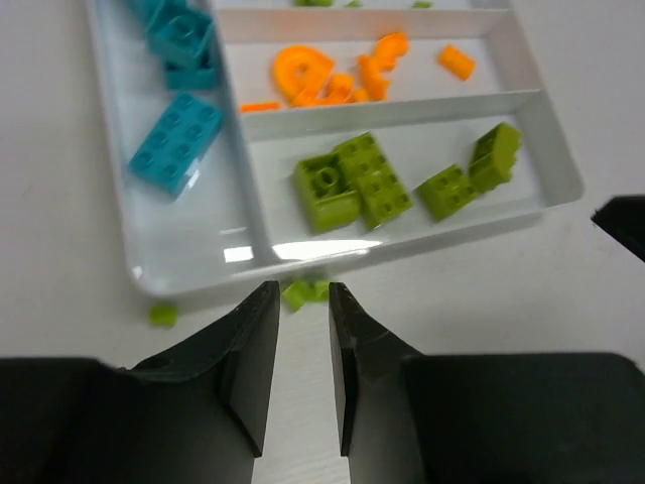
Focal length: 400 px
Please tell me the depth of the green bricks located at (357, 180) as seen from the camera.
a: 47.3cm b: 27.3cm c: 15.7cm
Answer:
b
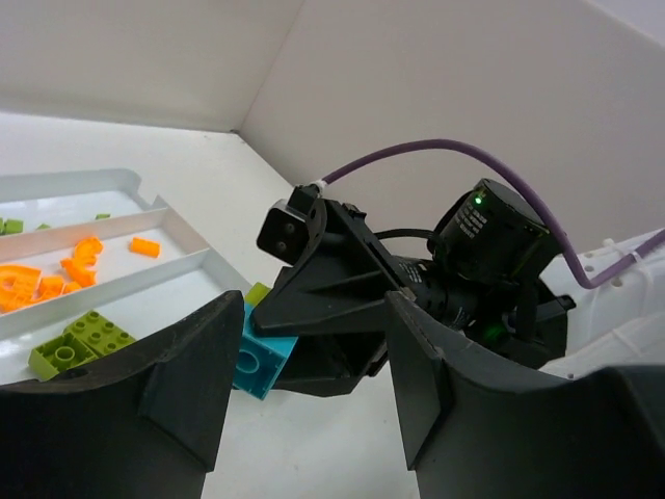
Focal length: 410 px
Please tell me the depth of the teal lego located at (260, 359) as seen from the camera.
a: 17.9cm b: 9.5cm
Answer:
a
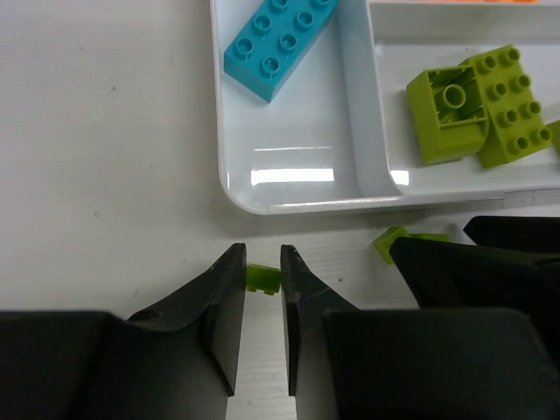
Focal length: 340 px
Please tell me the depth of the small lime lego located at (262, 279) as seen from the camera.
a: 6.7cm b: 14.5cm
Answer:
b
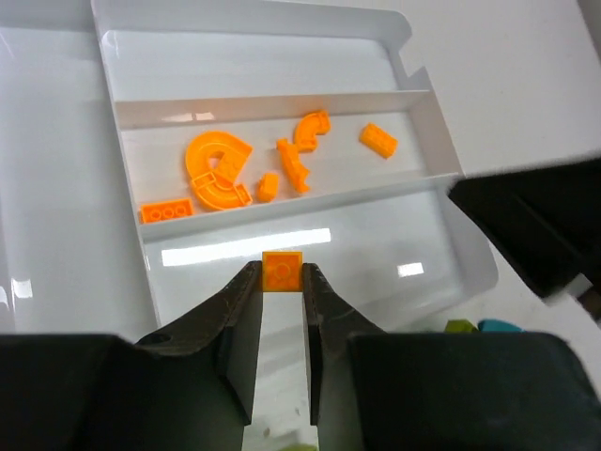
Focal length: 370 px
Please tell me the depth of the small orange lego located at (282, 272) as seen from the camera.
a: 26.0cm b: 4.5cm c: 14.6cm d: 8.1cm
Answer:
c
